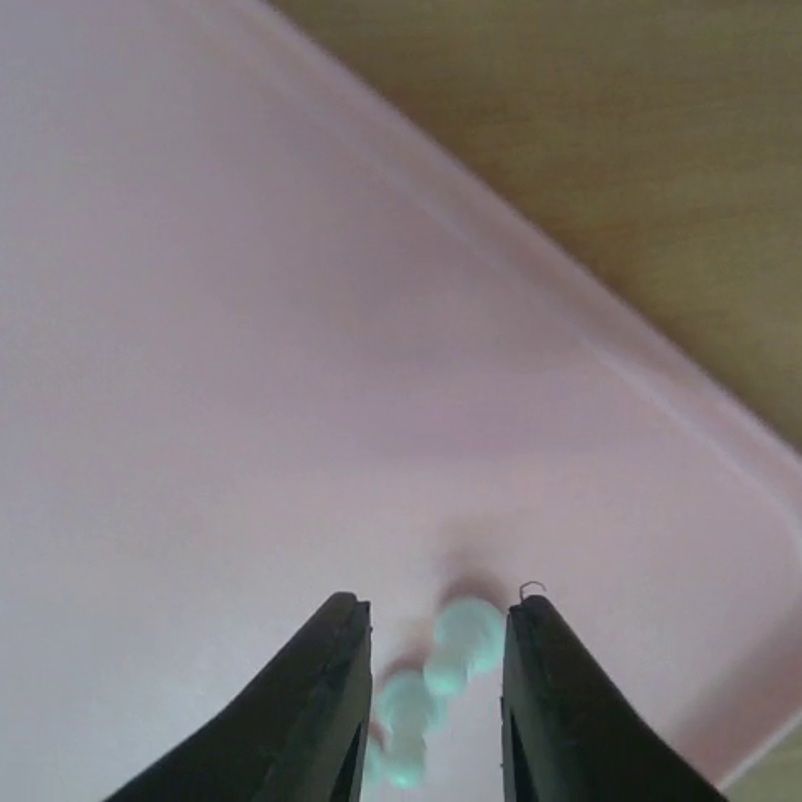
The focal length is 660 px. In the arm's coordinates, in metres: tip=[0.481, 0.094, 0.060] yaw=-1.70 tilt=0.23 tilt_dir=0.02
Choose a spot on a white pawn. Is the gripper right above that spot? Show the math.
White pawn: pixel (472, 627)
Where the gripper would land: (452, 515)
Gap right in the image ≈ 0.004 m
Gap up in the image ≈ -0.027 m
Image right, in the arm's axes = (cos(yaw), sin(yaw)) = (cos(-1.70), sin(-1.70)) = (-0.129, -0.992)
Image up, in the arm's axes = (-sin(yaw), cos(yaw)) = (0.992, -0.129)
Move = gap right · image right + gap up · image up = 0.004 · (-0.129, -0.992) + (-0.027) · (0.992, -0.129) = (-0.027, 0.000) m
New position = tip + move = (0.481, 0.094) + (-0.027, 0.000) = (0.454, 0.094) m
Distance to move = √((-0.027)² + 0.000²) = 0.027 m
Lined up (within 0.02 m)? 0.027 ≥ 0.02, so no
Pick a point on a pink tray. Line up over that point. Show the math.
Pink tray: pixel (241, 363)
Where the gripper would land: (452, 515)
Gap right in the image ≈ -0.043 m
Gap up in the image ≈ 0.032 m
Image right, in the arm's axes = (cos(yaw), sin(yaw)) = (cos(-1.70), sin(-1.70)) = (-0.129, -0.992)
Image up, in the arm's axes = (-sin(yaw), cos(yaw)) = (0.992, -0.129)
Move = gap right · image right + gap up · image up = -0.043 · (-0.129, -0.992) + 0.032 · (0.992, -0.129) = (0.037, 0.039) m
New position = tip + move = (0.481, 0.094) + (0.037, 0.039) = (0.518, 0.133) m
Distance to move = √(0.037² + 0.039²) = 0.054 m
Lined up before moving (within 0.02 m)? 0.054 ≥ 0.02, so no
